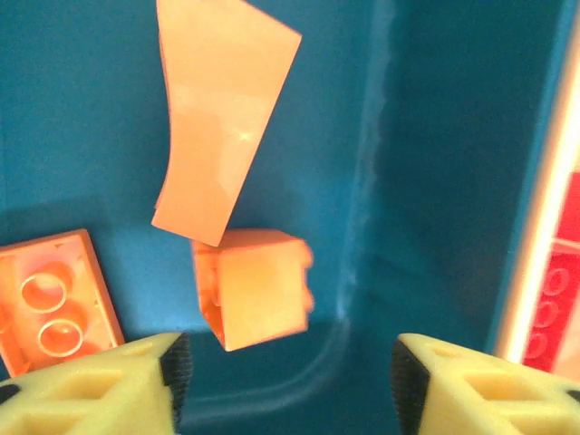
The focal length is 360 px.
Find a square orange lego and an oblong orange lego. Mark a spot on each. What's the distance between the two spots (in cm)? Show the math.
Square orange lego: at (258, 290), depth ≈ 11.2 cm
Oblong orange lego: at (54, 304), depth ≈ 11.1 cm
Difference across the image ≈ 6.4 cm
Depth difference = 11.2 - 11.1 = 0.1 cm
Straight-line distance = sqrt(difference across the image^2 + depth difference^2) = sqrt(6.4^2 + 0.1^2) = 6.4 cm
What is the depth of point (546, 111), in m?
0.09
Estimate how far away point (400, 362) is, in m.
0.09
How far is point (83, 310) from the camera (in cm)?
11.5
